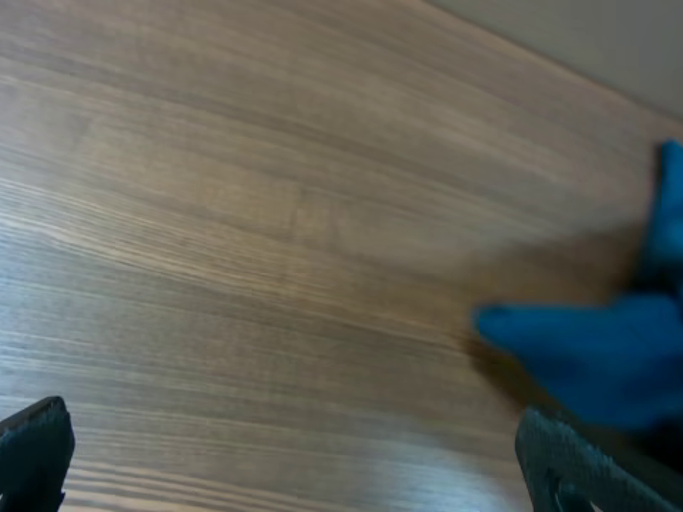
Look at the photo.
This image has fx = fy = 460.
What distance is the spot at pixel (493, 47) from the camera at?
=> 54.1 centimetres
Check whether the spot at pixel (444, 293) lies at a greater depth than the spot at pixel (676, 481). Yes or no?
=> Yes
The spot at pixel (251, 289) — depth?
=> 32.4 centimetres
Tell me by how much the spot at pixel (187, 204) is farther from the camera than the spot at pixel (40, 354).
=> 7.0 centimetres
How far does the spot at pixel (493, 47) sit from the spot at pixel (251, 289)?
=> 41.4 centimetres
